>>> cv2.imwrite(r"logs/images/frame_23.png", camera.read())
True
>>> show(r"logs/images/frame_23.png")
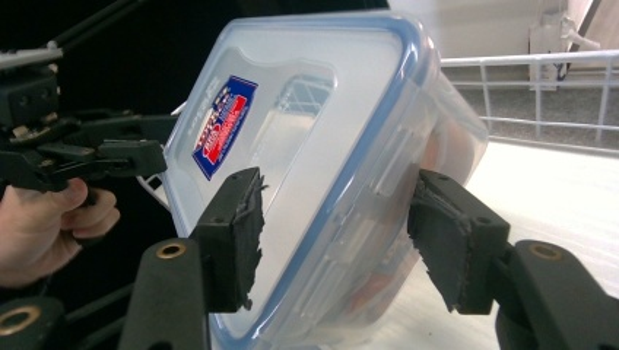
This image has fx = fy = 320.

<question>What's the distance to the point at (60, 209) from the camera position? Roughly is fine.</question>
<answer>24 centimeters</answer>
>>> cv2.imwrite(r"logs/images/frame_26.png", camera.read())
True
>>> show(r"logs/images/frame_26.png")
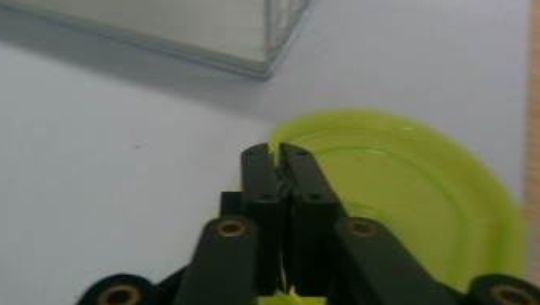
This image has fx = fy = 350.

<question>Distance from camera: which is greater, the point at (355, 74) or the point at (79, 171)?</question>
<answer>the point at (355, 74)</answer>
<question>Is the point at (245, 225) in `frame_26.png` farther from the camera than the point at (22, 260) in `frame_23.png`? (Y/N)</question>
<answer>N</answer>
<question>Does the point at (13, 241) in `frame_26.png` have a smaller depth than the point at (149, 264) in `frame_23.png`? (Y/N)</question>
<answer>N</answer>
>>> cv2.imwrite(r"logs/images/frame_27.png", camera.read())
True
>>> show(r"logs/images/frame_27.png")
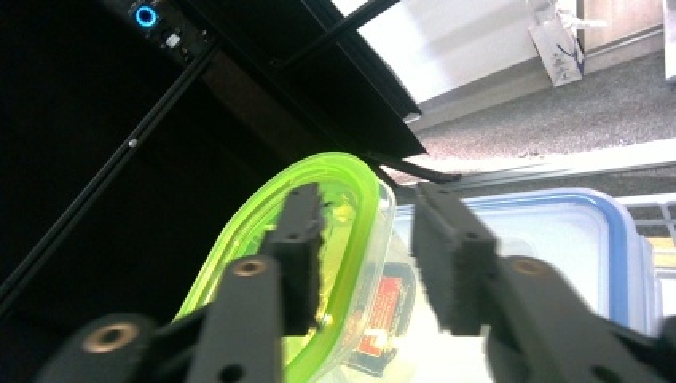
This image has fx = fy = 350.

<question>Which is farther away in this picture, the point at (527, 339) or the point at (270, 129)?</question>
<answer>the point at (270, 129)</answer>
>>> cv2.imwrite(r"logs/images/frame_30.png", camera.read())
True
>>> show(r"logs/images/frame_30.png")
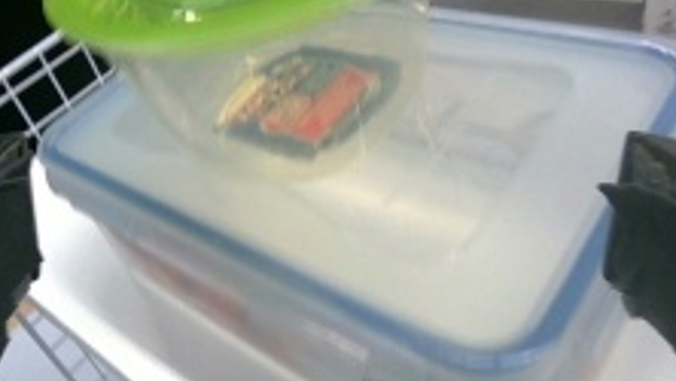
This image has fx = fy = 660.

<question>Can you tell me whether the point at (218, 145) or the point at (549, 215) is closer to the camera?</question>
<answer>the point at (549, 215)</answer>
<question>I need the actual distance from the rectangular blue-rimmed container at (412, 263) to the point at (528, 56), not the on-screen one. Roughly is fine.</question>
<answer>8 centimeters</answer>
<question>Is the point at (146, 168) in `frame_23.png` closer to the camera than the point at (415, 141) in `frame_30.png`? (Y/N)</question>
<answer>N</answer>
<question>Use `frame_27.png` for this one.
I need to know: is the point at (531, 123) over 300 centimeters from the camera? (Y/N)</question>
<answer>N</answer>
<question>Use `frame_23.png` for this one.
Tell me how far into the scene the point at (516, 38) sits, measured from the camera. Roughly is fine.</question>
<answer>136 centimeters</answer>
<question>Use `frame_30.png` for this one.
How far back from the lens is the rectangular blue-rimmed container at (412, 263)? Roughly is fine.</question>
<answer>16 centimeters</answer>
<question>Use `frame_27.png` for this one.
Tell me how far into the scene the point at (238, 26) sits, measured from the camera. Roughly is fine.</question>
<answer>122 centimeters</answer>
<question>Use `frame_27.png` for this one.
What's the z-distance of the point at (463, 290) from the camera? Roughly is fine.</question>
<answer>8 centimeters</answer>
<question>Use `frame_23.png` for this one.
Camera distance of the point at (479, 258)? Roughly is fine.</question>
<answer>8 centimeters</answer>
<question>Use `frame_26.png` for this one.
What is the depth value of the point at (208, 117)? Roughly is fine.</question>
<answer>24 centimeters</answer>
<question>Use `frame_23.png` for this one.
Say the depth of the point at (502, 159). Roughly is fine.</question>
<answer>42 centimeters</answer>
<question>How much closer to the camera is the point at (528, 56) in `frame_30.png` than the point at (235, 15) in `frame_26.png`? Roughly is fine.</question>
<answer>8 centimeters</answer>
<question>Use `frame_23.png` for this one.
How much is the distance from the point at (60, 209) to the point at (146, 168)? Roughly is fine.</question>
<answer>9 centimeters</answer>
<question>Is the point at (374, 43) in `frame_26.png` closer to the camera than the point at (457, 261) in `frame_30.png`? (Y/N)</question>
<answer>N</answer>
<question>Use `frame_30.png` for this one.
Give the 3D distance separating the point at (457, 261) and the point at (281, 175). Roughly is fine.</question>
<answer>6 centimeters</answer>
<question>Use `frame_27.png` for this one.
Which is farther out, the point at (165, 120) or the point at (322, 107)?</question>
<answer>the point at (322, 107)</answer>
